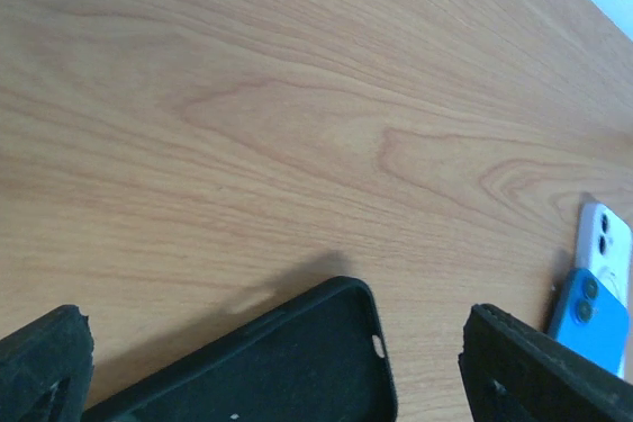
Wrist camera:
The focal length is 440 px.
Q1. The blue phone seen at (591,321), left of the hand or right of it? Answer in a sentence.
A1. For alignment with the blue phone seen at (591,321), the direction of travel is right.

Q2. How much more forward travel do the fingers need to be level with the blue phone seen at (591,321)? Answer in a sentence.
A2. The approach depth from the fingertips to the blue phone seen at (591,321) is about 16.5 cm.

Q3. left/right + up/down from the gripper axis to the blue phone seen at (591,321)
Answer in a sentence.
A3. Aligning the claw with the blue phone seen at (591,321) in the gripper's own frame takes 22.4 cm right and 15.3 cm down.

